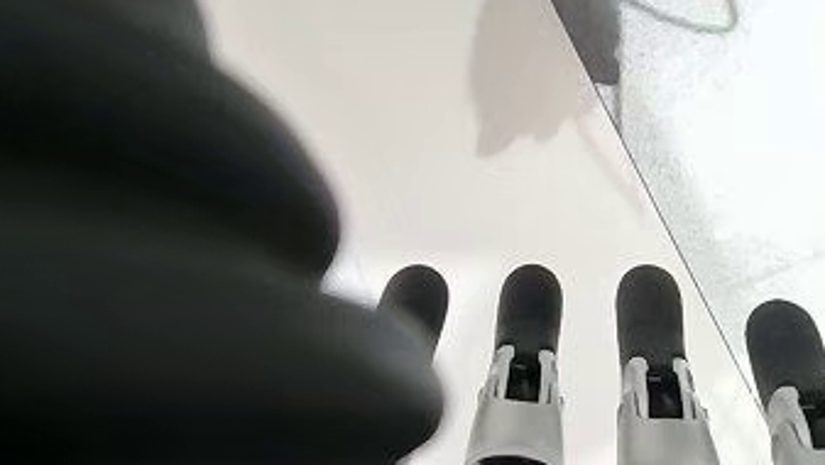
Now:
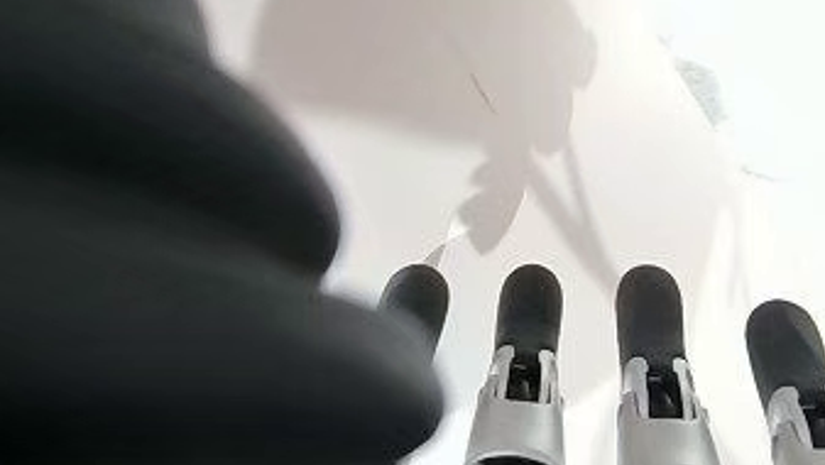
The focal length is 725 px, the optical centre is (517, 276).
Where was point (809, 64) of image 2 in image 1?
[817, 252]
